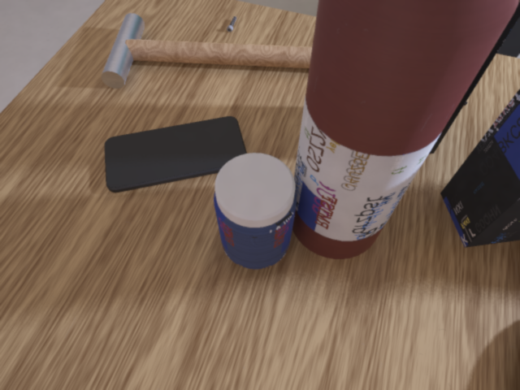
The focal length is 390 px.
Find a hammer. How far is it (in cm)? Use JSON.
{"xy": [191, 53], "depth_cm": 47.1}
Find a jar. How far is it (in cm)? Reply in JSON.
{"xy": [255, 209], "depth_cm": 27.1}
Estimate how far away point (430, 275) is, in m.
0.346
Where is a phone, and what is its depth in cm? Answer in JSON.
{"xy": [171, 153], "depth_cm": 40.6}
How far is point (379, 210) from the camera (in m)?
0.281
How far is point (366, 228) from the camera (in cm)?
30.3
